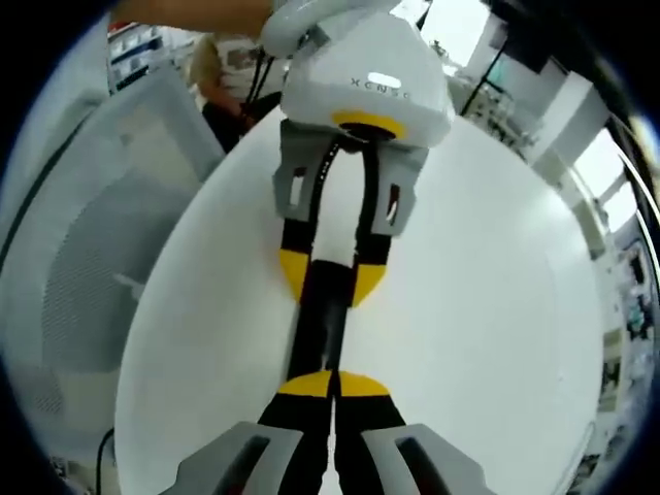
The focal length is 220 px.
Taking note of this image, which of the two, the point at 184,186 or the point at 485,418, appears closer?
the point at 485,418

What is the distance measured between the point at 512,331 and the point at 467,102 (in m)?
1.83

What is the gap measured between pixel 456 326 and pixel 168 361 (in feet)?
0.93

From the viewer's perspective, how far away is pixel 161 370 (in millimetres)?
134

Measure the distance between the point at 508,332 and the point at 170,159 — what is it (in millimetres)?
489

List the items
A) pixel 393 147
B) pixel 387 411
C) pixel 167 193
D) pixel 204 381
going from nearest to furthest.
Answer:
1. pixel 387 411
2. pixel 393 147
3. pixel 204 381
4. pixel 167 193

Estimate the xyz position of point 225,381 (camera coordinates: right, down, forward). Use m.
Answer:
(-0.089, 0.098, 0.146)

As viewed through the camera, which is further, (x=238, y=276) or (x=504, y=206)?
(x=504, y=206)

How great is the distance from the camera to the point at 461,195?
0.28 metres

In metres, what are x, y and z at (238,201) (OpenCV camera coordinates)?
(-0.101, -0.066, 0.214)

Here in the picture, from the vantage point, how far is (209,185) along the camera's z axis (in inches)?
8.58

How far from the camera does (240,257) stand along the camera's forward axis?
19.0 centimetres

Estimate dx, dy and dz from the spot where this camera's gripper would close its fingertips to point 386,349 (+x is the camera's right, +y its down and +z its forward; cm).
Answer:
(3.6, 2.1, 5.1)

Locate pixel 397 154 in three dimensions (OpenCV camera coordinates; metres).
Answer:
(0.041, -0.068, 0.119)

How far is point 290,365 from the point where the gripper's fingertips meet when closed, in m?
0.06

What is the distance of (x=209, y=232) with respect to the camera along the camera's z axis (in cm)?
19.5

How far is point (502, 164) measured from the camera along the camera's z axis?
387mm

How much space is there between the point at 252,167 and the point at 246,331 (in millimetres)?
191

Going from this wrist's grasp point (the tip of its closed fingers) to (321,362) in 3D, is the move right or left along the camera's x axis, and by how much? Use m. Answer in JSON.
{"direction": "left", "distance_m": 0.020}

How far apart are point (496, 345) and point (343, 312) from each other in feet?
0.65

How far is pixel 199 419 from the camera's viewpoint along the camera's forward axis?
0.411 feet

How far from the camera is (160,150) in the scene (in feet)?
0.58

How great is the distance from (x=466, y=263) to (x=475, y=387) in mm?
148

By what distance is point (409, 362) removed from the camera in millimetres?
176

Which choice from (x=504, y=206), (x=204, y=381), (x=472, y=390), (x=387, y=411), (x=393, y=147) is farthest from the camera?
(x=504, y=206)

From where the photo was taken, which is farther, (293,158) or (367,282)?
(367,282)

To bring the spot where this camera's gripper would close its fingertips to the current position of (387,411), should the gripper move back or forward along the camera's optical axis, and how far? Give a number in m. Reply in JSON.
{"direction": "back", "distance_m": 0.064}
